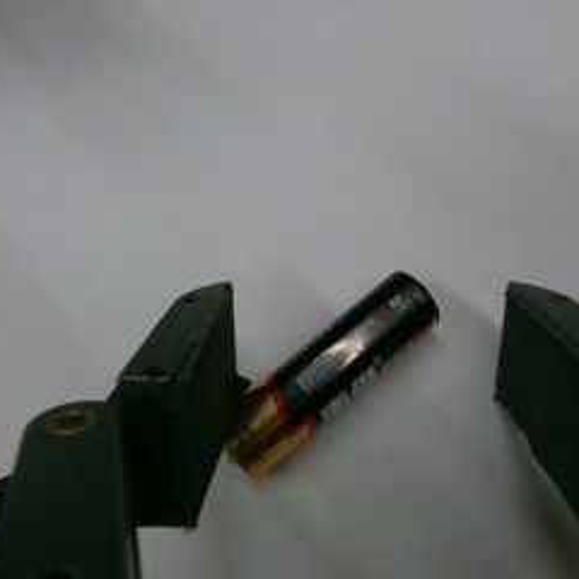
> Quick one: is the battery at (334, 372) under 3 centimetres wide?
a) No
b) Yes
b) Yes
